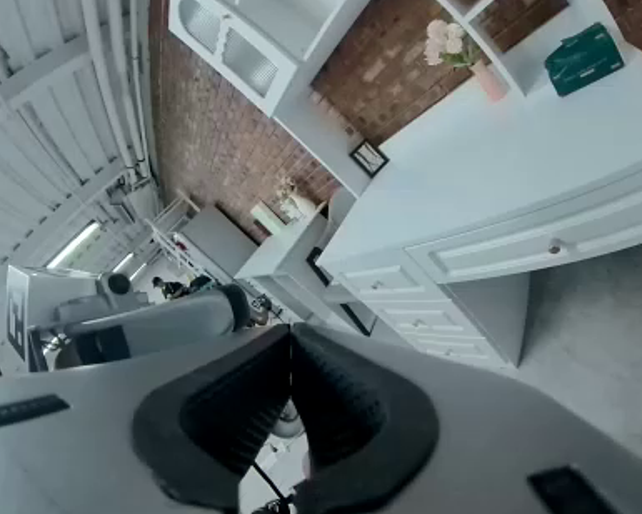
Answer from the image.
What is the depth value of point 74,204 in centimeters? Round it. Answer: 224 centimeters
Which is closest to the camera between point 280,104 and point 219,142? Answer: point 280,104
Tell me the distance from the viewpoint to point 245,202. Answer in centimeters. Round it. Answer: 239 centimeters
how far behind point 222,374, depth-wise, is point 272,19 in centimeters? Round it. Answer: 56 centimeters
